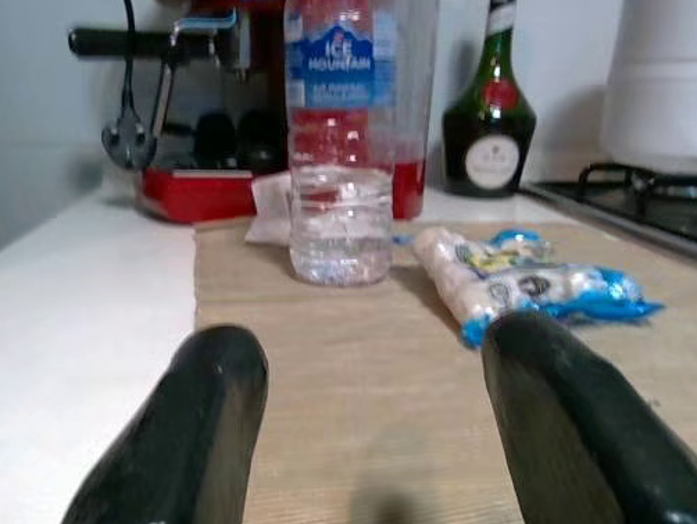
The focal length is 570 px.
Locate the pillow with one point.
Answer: pillow not visible
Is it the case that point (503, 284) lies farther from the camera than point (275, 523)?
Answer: yes
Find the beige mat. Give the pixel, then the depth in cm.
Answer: (351, 410), 20.5 cm
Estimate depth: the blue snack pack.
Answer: 29.3 cm
